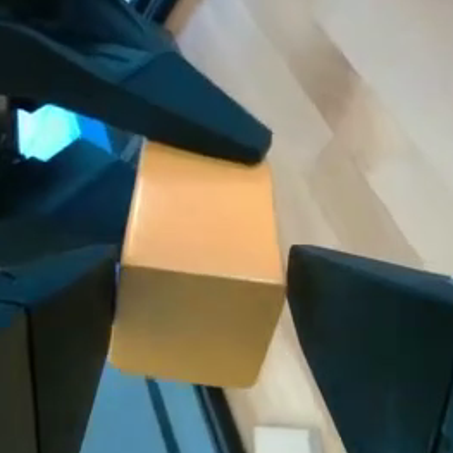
[request] How big is the tan block at (x=204, y=279) along its longest side?
[reply] 4.8 centimeters
[request] Width of the tan block at (x=204, y=279) please.
[reply] 2.9 centimeters
[request] Quick one: depth of the tan block at (x=204, y=279)?
[reply] 10.0 centimeters
